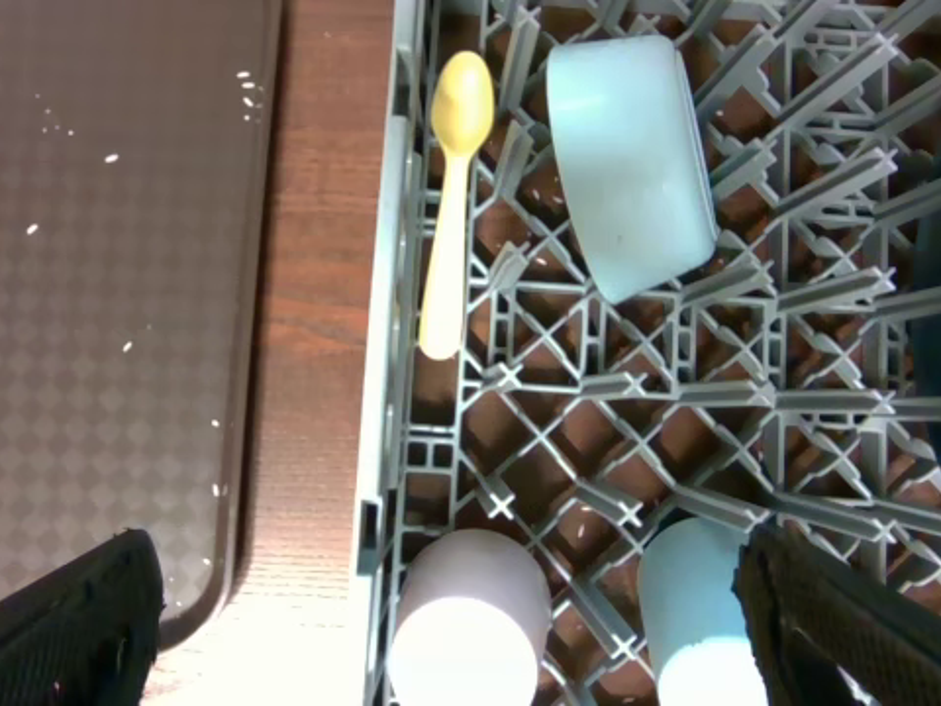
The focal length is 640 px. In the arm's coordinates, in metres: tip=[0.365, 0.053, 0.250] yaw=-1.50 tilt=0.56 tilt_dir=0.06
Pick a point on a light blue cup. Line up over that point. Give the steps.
Light blue cup: pixel (620, 91)
Spot straight below the gripper: (434, 474)
Gap right in the picture ≈ 0.071 m
Gap up in the picture ≈ 0.153 m
Picture right, in the arm's axes = (cos(yaw), sin(yaw)) = (cos(-1.50), sin(-1.50)) = (0.071, -0.997)
Picture up, in the arm's axes = (-sin(yaw), cos(yaw)) = (0.997, 0.071)
Move = gap right · picture right + gap up · picture up = 0.071 · (0.071, -0.997) + 0.153 · (0.997, 0.071) = (0.158, -0.060) m
New position = tip + move = (0.365, 0.053) + (0.158, -0.060) = (0.523, -0.007) m
Length of the move = √(0.158² + (-0.060)²) = 0.169 m
Lined up before the move (within 0.02 m)? 0.169 ≥ 0.02, so no
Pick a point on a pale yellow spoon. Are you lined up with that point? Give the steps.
Pale yellow spoon: pixel (463, 114)
Spot straight below the gripper: (434, 474)
Gap right in the picture ≈ 0.013 m
Gap up in the picture ≈ 0.186 m
Picture right, in the arm's axes = (cos(yaw), sin(yaw)) = (cos(-1.50), sin(-1.50)) = (0.071, -0.997)
Picture up, in the arm's axes = (-sin(yaw), cos(yaw)) = (0.997, 0.071)
Move = gap right · picture right + gap up · picture up = 0.013 · (0.071, -0.997) + 0.186 · (0.997, 0.071) = (0.186, 0.000) m
New position = tip + move = (0.365, 0.053) + (0.186, 0.000) = (0.551, 0.053) m
Length of the move = √(0.186² + 0.000²) = 0.186 m
Lined up (within 0.02 m)? 0.186 ≥ 0.02, so no
